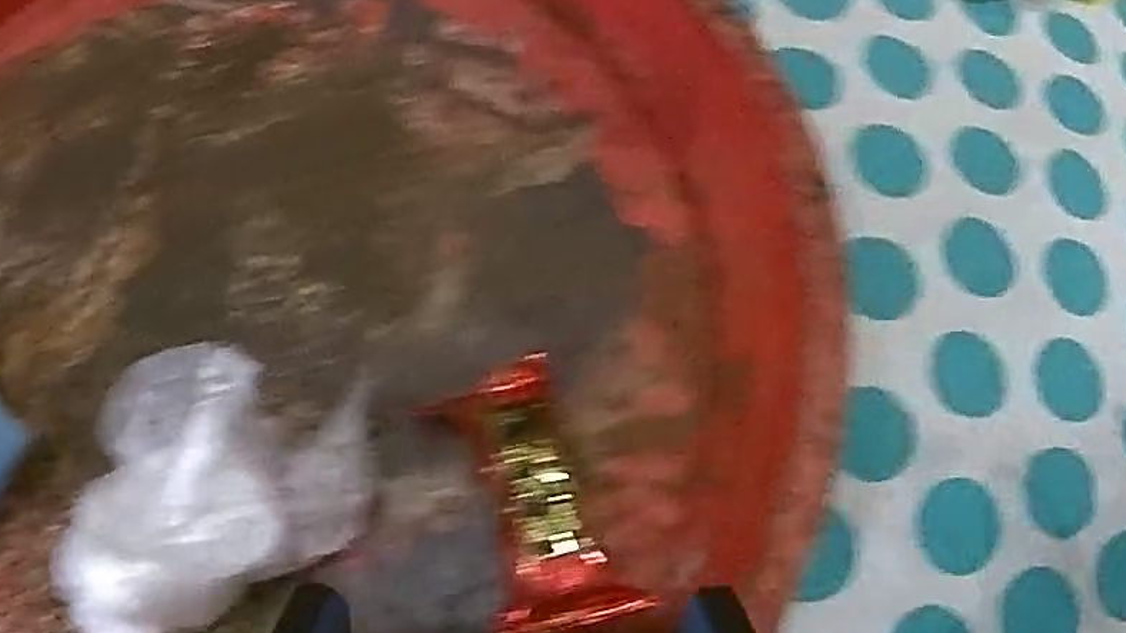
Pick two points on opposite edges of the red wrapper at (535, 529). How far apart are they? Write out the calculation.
Real span ≈ 5.9 cm
Endpoints: (472, 389), (579, 628)
Span in the image = √((579 − 472)² + (628 − 389)²) = 262 px
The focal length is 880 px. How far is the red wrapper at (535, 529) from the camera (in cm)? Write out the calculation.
Depth = focal length × real span / span in the image = 880 × 5.9 / 262 = 19.8 cm
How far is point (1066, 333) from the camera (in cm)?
21.6
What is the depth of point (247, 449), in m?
0.175
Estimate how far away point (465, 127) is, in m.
0.242
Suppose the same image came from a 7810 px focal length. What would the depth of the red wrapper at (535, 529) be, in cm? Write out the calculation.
Depth = focal length × real span / span in the image = 7810 × 5.9 / 262 = 175.9 cm
